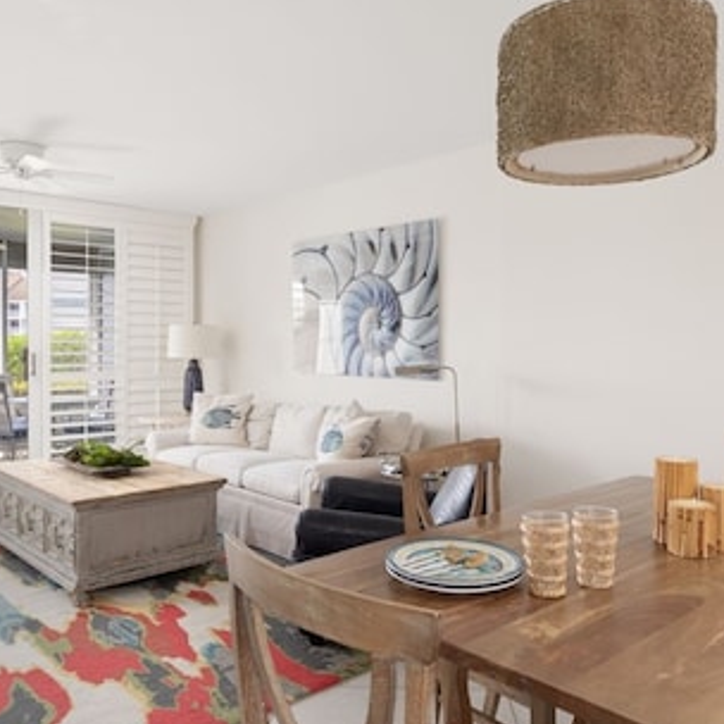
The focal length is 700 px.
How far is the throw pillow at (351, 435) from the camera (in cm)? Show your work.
Opposite edges: (317, 442), (376, 435)
Physical size ≈ 34.8 cm
Size in the image = √((376 − 317)² + (442 − 435)²) = 59 px
Depth = focal length × physical size ÷ size in the image = 700 × 34.8 ÷ 59 = 412.9 cm
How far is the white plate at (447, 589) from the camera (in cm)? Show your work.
Opposite edges: (392, 582), (521, 583)
Physical size ≈ 24.0 cm
Size in the image = √((521 − 392)² + (583 − 582)²) = 129 px
Depth = focal length × physical size ÷ size in the image = 700 × 24.0 ÷ 129 = 130.2 cm
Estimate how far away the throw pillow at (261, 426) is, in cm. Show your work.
Opposite edges: (264, 401), (254, 449)
Physical size ≈ 35.9 cm
Size in the image = √((264 − 254)² + (449 − 401)²) = 49 px
Depth = focal length × physical size ÷ size in the image = 700 × 35.9 ÷ 49 = 512.9 cm
